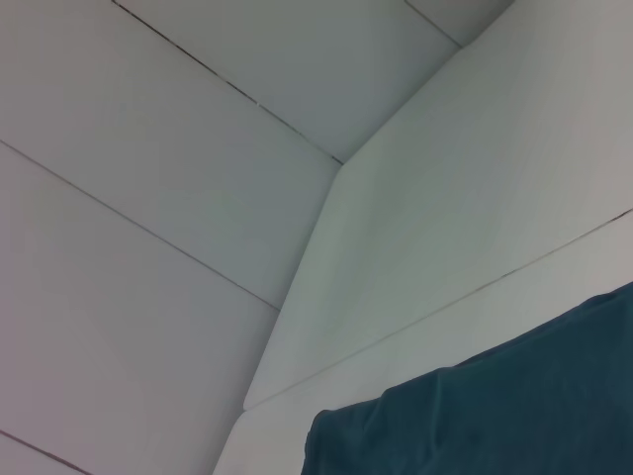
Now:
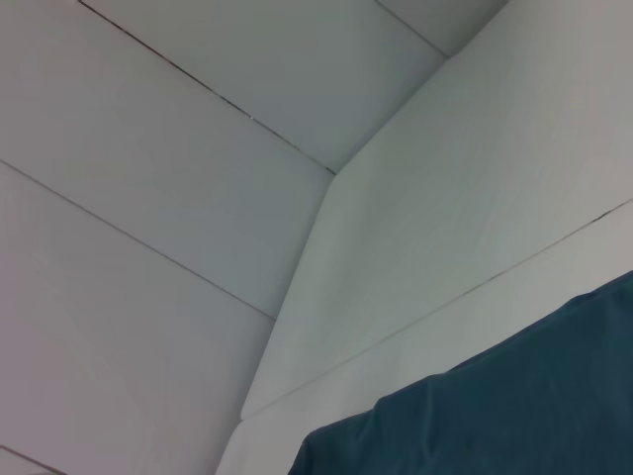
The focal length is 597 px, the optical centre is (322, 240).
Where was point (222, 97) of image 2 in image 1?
[229, 83]
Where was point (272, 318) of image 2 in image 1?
[276, 308]
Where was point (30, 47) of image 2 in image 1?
[37, 28]
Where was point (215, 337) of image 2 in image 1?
[218, 326]
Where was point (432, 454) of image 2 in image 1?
[440, 450]
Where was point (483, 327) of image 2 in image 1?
[494, 322]
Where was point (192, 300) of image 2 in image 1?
[196, 288]
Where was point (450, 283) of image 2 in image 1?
[461, 277]
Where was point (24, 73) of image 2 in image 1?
[30, 55]
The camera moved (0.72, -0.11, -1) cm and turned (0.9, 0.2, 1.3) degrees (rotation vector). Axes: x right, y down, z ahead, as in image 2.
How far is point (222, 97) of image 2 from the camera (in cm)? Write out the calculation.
Same point in image 1: (229, 83)
Lens distortion: small
Without the rotation = (229, 83) rotated by (-0.9, -0.2, -1.3) degrees = (224, 95)
Disparity in x = 224 - 222 = 2 px, too small to triangulate
Estimated depth ≈ 130.3 cm
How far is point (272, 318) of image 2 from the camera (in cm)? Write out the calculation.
Same point in image 1: (276, 308)
Lens distortion: small
Without the rotation = (276, 308) rotated by (-0.9, -0.2, -1.3) degrees = (275, 319)
Disparity in x = 275 - 272 = 3 px, too small to triangulate
Estimated depth ≈ 117.7 cm
